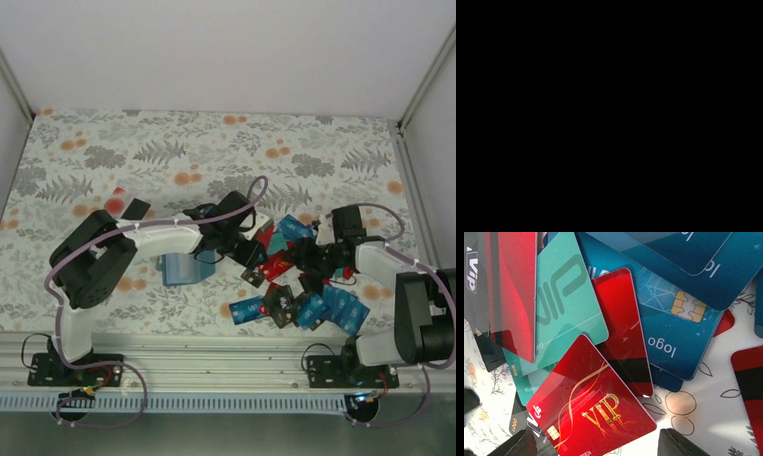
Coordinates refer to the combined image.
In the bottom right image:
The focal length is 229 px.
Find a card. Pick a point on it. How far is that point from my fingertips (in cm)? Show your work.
Where the fingertips would meet: at (599, 441), depth ~ 9.5 cm
Card: at (592, 406), depth ~ 11.9 cm
Forward = object depth - fingertip depth = 11.9 - 9.5 = 2.4 cm
Right of the fingertips ~ -0.3 cm
Down from the fingertips ~ -1.0 cm
Total distance = sqrt(forward**2 + right**2 + down**2) = sqrt(2.4**2 + (-0.3)**2 + (-1.0)**2) = 2.6 cm
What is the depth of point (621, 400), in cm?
10.5
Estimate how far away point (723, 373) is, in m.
0.080
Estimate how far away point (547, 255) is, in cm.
11.1
